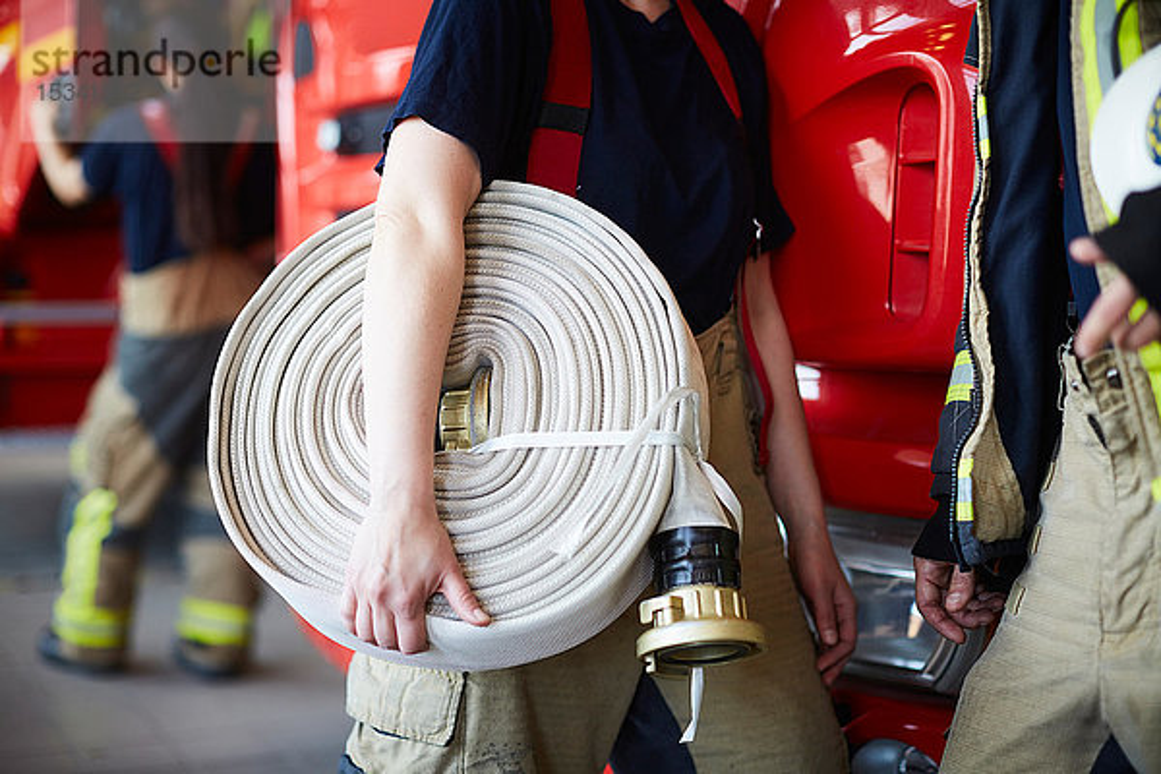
| the coiled fire hose at 523,449 distance from viewpoint | 6.1 feet. |
| range the khaki firefighter trousers at 155,471 to the jacket zipper at 968,341 | 8.1 feet. |
| the white helmet z-depth | 5.5 feet. |
| depth of the brass hose coupling at 695,604 | 5.8 feet. |
| viewer distance to the spot at pixel 562,229 | 6.3 feet. |
| 3D dist the brass hose coupling at 695,604 to the coiled fire hose at 523,449 | 0.7 feet. |
| camera depth of the khaki firefighter trousers at 155,471 | 13.2 feet. |
